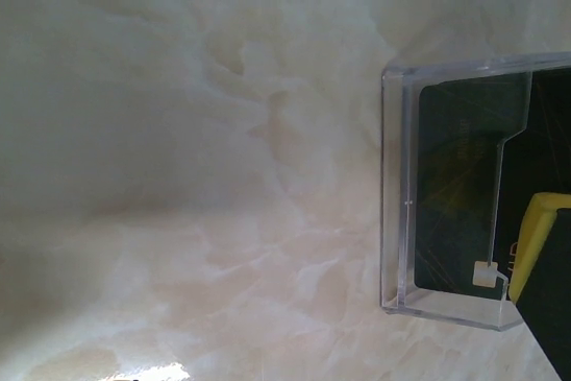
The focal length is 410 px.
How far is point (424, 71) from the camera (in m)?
0.17
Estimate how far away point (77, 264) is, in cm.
10.9
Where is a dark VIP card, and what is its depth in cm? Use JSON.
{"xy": [477, 123], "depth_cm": 15.2}
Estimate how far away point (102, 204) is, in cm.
10.9
